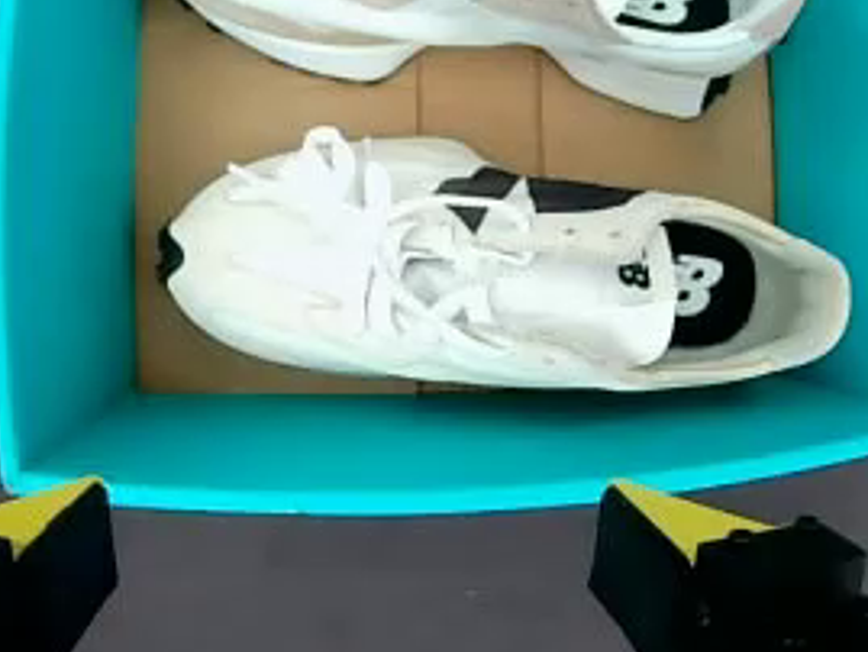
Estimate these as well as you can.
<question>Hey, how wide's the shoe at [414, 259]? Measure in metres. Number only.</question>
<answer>0.083</answer>
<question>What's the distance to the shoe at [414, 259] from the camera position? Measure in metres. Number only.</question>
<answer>0.254</answer>
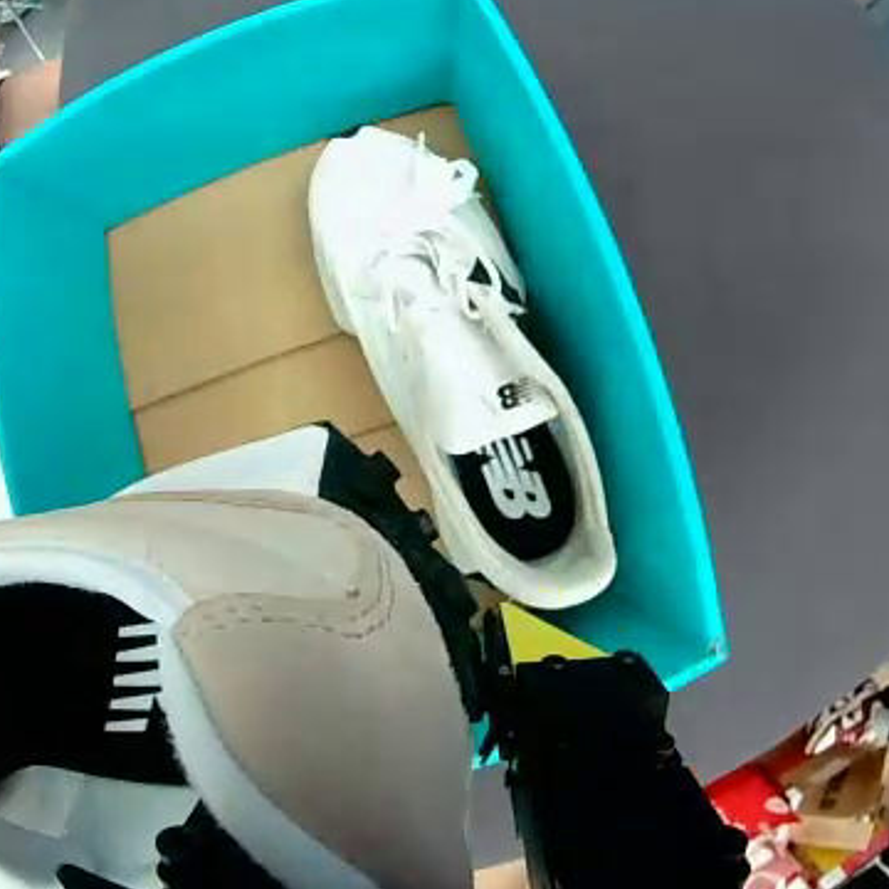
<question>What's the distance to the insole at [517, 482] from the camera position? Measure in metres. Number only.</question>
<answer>0.283</answer>
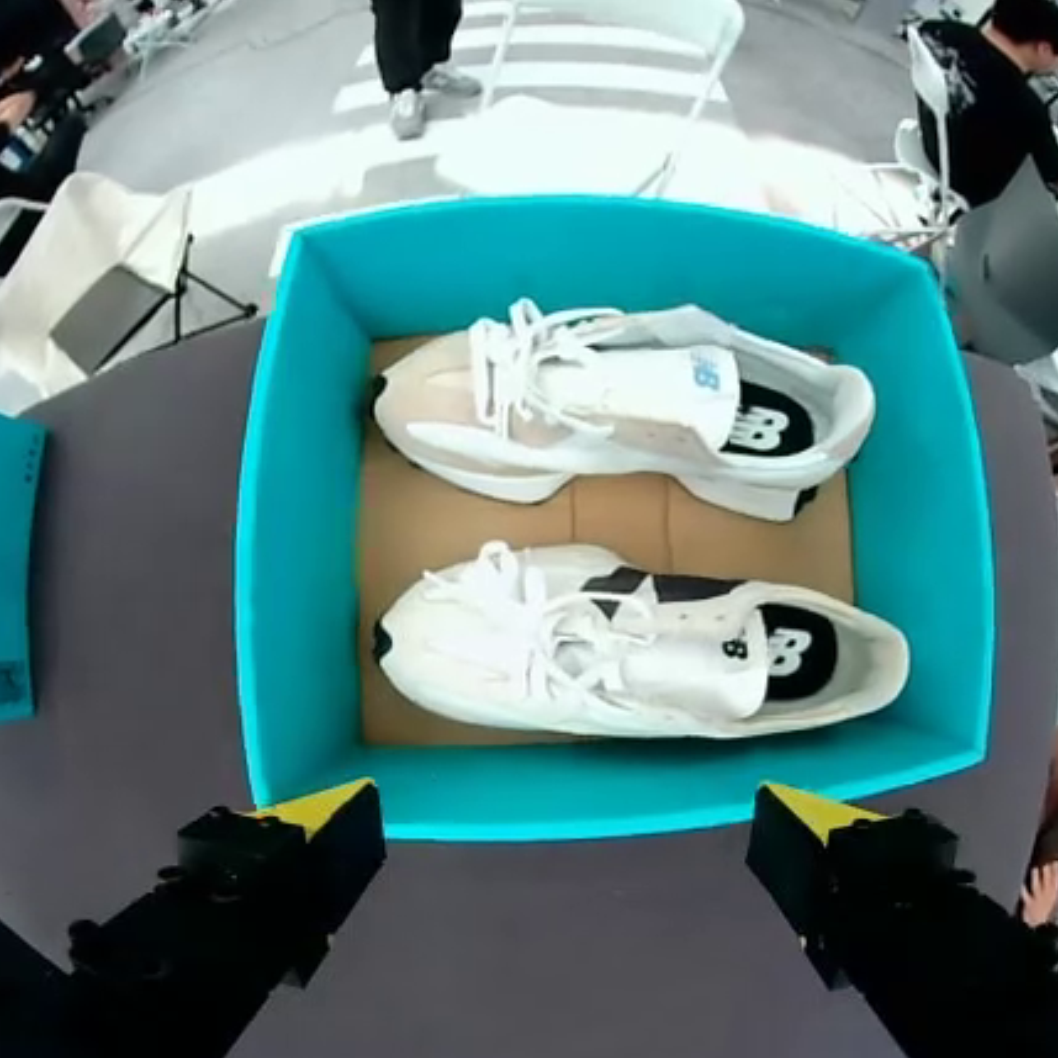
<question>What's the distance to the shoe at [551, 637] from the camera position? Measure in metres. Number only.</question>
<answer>0.250</answer>
